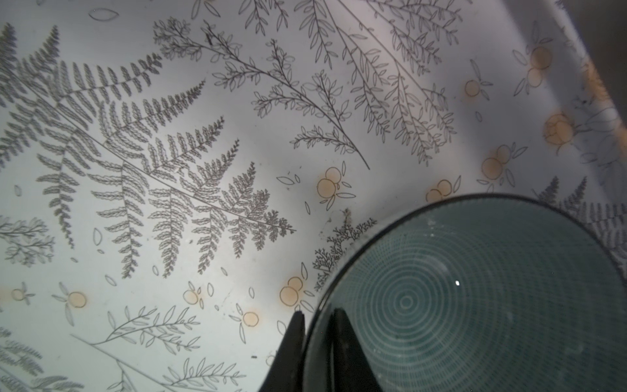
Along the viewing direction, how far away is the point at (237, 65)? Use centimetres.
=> 10.8 centimetres
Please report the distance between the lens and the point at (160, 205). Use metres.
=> 0.111 metres
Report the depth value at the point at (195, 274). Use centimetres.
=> 11.6 centimetres
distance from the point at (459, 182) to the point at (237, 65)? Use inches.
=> 5.2 inches
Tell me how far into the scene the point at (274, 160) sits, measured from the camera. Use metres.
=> 0.114 metres
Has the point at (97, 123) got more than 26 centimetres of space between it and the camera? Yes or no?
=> No
